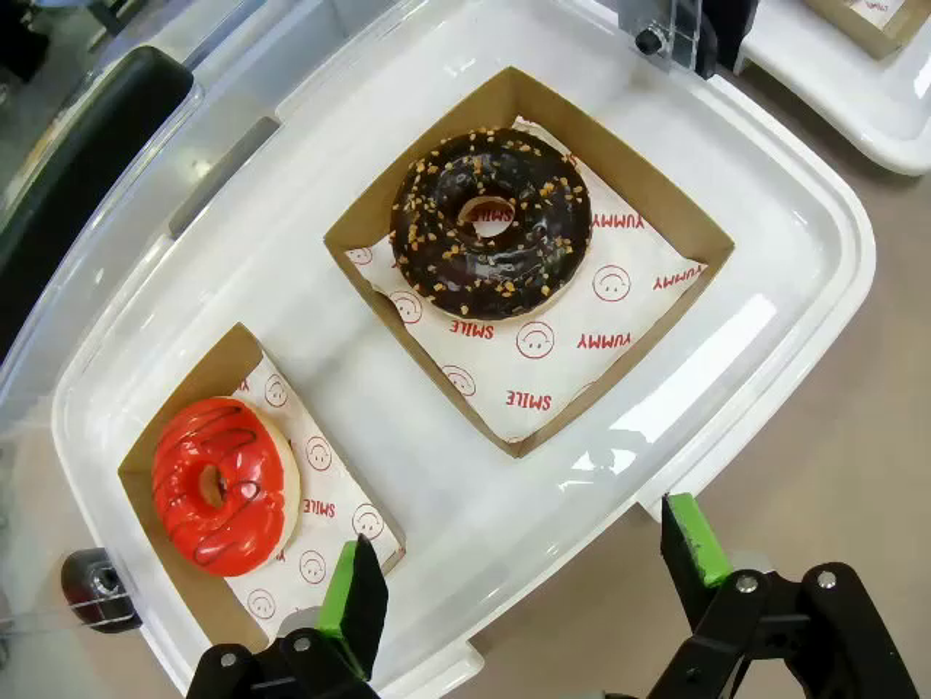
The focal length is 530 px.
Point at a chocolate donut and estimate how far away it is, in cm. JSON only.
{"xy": [496, 277], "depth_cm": 21.5}
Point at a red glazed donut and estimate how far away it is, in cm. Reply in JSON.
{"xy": [224, 474], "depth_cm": 23.5}
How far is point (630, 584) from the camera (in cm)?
22.4
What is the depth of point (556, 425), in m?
0.214
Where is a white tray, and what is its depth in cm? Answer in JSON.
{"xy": [492, 523], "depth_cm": 23.4}
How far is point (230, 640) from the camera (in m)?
0.239
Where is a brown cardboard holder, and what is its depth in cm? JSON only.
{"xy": [512, 93], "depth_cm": 23.8}
